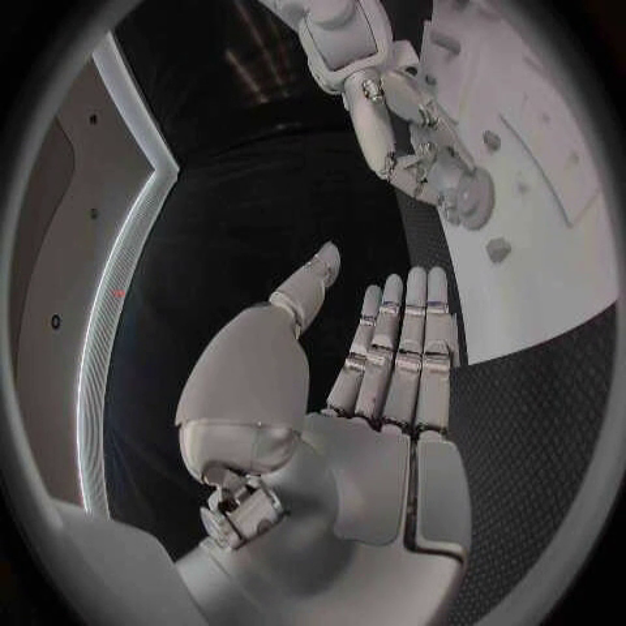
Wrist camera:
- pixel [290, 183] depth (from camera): 966 mm
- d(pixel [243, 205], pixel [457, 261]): 1093 mm
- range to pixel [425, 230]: 306 mm
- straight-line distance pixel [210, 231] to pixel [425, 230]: 1081 mm
